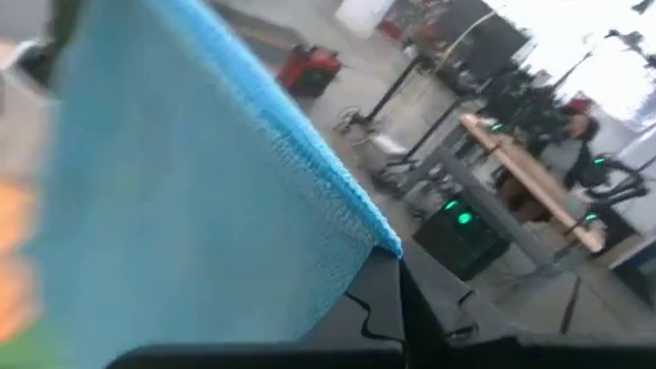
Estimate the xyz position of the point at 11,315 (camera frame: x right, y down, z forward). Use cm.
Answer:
(-30.8, 12.8, 40.6)

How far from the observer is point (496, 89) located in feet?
12.53

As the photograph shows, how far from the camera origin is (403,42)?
15.777 ft

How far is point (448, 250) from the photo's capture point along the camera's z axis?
2845 millimetres

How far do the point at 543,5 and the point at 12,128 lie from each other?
477.3 centimetres

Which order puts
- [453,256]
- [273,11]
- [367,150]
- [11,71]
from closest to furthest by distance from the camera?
[11,71]
[453,256]
[367,150]
[273,11]

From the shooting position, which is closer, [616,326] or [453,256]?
[453,256]

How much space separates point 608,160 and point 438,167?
1899 millimetres

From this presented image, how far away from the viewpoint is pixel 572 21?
3.98 metres

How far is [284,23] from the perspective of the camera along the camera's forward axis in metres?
4.61

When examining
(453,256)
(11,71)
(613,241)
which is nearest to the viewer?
(11,71)

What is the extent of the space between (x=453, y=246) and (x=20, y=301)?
2715 mm

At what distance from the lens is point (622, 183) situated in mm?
3724

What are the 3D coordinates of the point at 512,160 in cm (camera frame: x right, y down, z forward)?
(149.1, -19.4, 313.1)

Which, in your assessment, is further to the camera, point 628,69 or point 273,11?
point 273,11

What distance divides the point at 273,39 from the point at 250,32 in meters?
0.26

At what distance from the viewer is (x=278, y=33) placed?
4329 mm

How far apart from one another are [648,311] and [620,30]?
3245 millimetres

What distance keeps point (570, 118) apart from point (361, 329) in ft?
14.73

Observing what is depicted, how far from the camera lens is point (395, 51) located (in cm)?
490.2

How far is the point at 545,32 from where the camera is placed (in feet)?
13.45

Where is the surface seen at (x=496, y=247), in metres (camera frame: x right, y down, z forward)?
(1.189, 0.447, 2.736)

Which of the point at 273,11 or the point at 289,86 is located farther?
the point at 273,11
